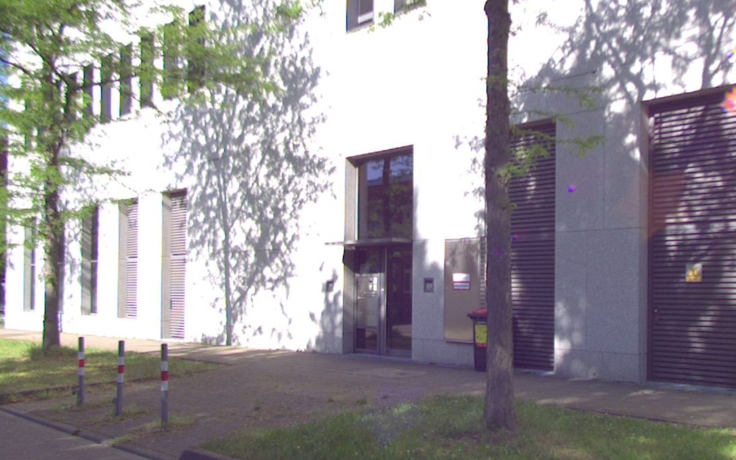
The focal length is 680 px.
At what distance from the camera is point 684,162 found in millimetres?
9742

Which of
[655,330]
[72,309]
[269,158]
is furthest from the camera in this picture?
[72,309]

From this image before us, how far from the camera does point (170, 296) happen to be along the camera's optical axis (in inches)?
834

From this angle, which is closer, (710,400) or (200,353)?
(710,400)

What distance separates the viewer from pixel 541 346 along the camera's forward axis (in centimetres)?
1133

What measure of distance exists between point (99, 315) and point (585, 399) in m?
19.4

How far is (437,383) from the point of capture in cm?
1103

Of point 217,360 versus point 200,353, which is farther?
point 200,353

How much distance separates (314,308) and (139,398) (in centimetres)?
537

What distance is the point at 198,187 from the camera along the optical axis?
19739 millimetres

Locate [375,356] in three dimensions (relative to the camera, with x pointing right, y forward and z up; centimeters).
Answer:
(17, 1663, -303)

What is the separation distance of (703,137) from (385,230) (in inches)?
493

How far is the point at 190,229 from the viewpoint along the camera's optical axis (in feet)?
65.3

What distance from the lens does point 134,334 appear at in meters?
22.1

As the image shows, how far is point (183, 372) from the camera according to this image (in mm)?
13473

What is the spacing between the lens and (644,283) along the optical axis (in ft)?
32.4

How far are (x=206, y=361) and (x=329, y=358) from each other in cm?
275

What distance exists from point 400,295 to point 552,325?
6.97 metres

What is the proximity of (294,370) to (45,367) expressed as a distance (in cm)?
510

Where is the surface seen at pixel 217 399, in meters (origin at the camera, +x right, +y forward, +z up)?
(-2.23, 10.26, -2.47)

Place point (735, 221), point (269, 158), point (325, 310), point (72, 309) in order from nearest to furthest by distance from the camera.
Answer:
point (735, 221), point (325, 310), point (269, 158), point (72, 309)

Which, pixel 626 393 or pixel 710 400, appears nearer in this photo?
pixel 710 400

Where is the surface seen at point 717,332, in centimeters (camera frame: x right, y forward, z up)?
(501, 917, -142)
